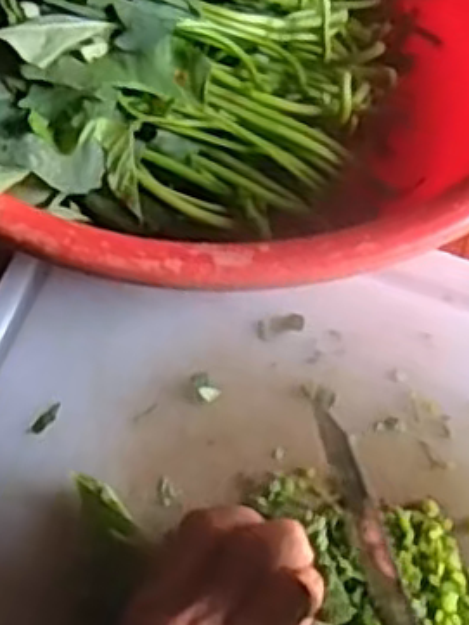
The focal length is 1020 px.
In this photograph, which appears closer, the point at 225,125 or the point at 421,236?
the point at 421,236

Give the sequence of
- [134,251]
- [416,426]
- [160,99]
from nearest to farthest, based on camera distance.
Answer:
[134,251], [160,99], [416,426]

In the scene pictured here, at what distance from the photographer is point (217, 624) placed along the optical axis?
14.84 inches

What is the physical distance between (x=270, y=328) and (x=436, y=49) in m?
0.168

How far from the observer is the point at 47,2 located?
42.5cm

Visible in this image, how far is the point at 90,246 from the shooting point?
37.5 cm

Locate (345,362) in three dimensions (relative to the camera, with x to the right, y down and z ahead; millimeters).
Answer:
(51, 23, 488)

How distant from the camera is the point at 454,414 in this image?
1.573 feet

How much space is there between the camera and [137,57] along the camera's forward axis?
433mm

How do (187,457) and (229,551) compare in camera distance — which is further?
(187,457)

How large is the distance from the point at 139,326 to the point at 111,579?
118mm

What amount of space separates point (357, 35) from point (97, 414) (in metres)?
0.218

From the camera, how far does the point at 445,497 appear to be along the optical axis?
46.4cm

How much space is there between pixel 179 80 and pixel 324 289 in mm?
129

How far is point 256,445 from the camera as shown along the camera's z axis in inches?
18.47

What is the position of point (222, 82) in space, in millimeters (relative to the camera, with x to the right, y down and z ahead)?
(-5, -102, 449)

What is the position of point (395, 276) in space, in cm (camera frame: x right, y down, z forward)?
(7.9, -1.8, 51.1)

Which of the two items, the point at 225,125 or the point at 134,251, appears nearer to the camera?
the point at 134,251

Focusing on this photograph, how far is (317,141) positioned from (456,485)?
16.4cm

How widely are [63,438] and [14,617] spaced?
8.0 centimetres

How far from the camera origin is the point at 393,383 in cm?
48.5

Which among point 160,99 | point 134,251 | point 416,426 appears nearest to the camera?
point 134,251

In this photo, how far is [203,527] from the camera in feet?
1.307
